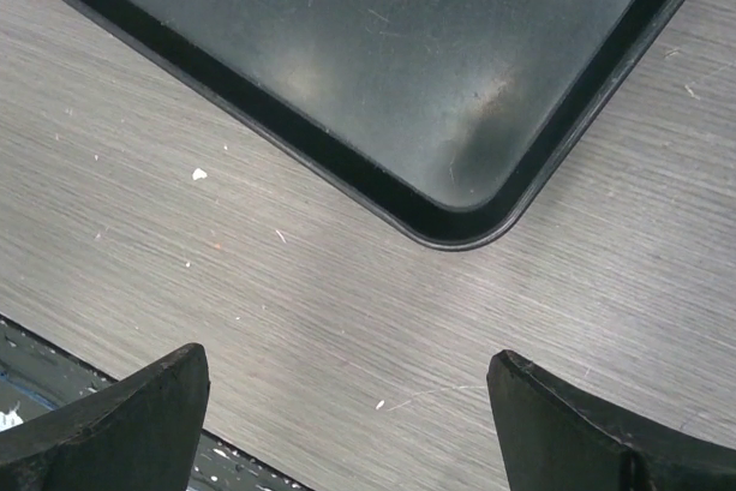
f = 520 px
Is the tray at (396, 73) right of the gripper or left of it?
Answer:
right
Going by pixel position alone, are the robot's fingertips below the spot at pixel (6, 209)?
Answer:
yes
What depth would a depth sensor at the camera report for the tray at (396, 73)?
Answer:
approximately 10.3 in
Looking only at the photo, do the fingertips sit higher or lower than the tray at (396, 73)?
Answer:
lower
